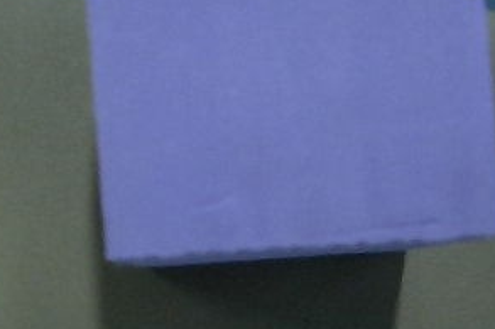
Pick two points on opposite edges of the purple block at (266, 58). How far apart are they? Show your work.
Actual size ~ 5.8 cm
Edges: (94, 71), (486, 42)
Size in the image = sqrt((486 - 94)**2 + (71 - 42)**2) = 393 px
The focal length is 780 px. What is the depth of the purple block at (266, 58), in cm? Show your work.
Depth = focal length * actual size / size in the image = 780 * 5.8 / 393 = 11.5 cm
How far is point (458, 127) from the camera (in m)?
0.12
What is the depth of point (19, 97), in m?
0.18
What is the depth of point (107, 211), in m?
0.12
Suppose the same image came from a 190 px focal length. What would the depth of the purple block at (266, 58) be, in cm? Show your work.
Depth = focal length * actual size / size in the image = 190 * 5.8 / 393 = 2.8 cm
